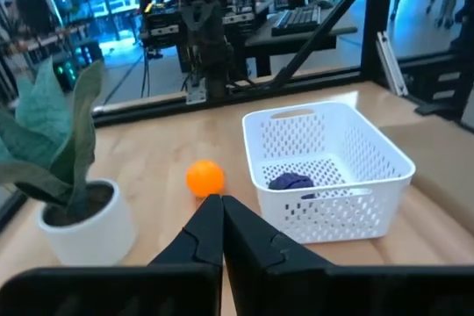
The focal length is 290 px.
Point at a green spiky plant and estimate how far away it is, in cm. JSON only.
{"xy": [36, 154], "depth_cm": 28.5}
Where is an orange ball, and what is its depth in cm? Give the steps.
Location: (204, 175)
Opposite edges: (186, 178), (224, 178)
Span in pixels = 224 - 186 = 38 px
Actual span ≈ 5.3 cm
Distance from the camera = focal length * actual span / span in pixels = 290 * 5.3 / 38 = 40.4 cm
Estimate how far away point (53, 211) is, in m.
0.326
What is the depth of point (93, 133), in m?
0.303
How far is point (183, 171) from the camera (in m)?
0.480
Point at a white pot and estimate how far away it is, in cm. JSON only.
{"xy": [91, 242], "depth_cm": 31.0}
